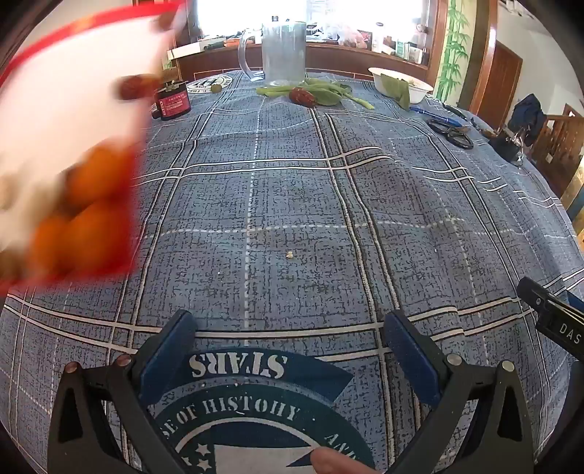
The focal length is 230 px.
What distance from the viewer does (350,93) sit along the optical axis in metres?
0.34

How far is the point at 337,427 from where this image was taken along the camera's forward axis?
77 mm

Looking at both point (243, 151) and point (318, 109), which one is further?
point (318, 109)

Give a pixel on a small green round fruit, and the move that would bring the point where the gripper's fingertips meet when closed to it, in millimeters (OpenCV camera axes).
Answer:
[215, 88], offset (-148, -353, 222)

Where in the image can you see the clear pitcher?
(283, 50)

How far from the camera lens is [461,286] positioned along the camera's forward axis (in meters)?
0.11

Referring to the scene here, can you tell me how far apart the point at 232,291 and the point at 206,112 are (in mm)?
293

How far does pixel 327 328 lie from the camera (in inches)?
4.22

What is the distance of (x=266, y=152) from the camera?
0.658 ft

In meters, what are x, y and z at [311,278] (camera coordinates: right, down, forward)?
(0.012, 0.017, 0.124)

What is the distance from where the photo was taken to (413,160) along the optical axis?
0.20m

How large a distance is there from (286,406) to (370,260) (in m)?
0.09

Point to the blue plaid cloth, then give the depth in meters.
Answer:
(292,204), 0.159 meters

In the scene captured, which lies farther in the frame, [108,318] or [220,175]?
[220,175]

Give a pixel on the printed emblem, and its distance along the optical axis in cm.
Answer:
(252,412), 8.2 cm

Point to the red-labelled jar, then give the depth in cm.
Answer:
[171, 104], 26.7 cm

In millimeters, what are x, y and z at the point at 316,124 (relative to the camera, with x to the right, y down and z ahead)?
(29, -134, 219)

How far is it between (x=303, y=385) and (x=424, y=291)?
0.09 m

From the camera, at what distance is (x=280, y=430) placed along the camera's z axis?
0.08m

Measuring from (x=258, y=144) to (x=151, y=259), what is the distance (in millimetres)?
150

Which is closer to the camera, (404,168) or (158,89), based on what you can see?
(404,168)

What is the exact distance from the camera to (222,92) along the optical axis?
13.78 inches
